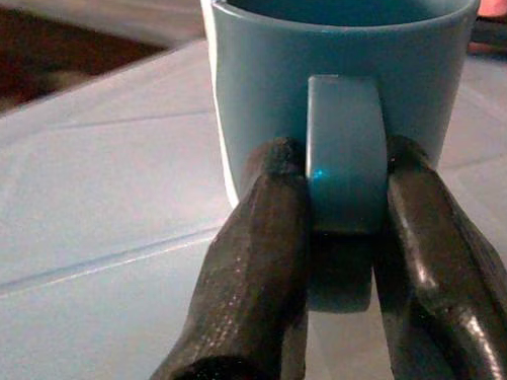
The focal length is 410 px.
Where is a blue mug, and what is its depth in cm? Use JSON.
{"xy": [338, 53], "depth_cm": 8.6}
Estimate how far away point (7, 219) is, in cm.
16.5
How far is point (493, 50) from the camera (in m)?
0.43
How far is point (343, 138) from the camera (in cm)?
7.5
